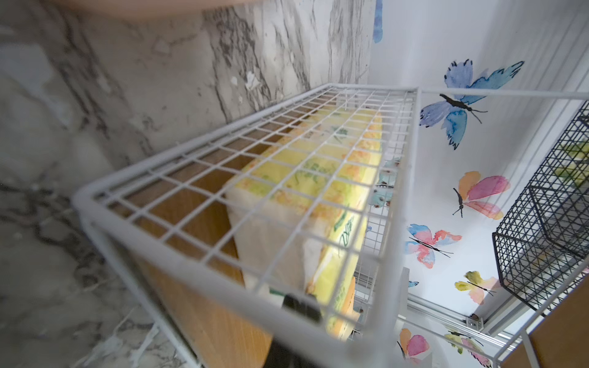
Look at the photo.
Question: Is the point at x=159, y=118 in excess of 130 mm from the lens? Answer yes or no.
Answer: No

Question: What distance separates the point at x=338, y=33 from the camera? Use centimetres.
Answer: 19.6

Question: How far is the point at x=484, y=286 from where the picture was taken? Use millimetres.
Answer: 523

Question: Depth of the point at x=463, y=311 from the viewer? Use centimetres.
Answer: 59.9

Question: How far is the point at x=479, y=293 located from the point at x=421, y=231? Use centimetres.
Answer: 22.6

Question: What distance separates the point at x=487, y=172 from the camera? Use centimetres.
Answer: 38.8

